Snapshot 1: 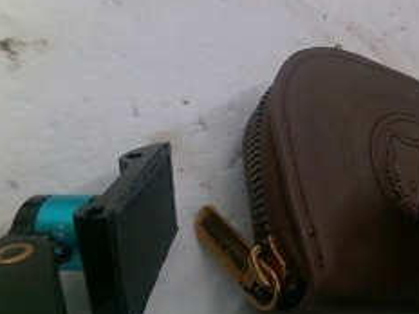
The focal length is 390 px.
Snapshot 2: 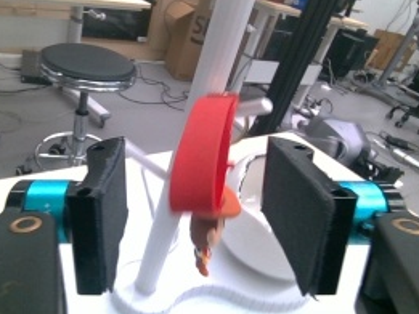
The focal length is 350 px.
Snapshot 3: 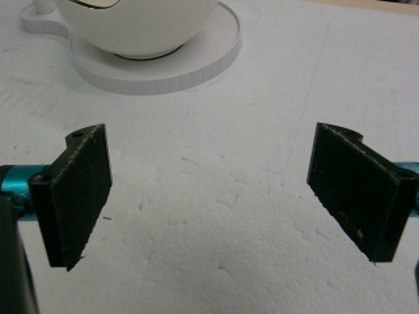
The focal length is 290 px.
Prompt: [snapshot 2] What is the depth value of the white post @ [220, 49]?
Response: 19.6 centimetres

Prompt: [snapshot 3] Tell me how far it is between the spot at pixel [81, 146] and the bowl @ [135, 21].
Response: 13.5 centimetres

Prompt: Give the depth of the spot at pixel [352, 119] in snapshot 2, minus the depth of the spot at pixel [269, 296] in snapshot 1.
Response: 294.2 centimetres

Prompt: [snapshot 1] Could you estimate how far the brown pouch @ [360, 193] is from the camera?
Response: 9.8 centimetres

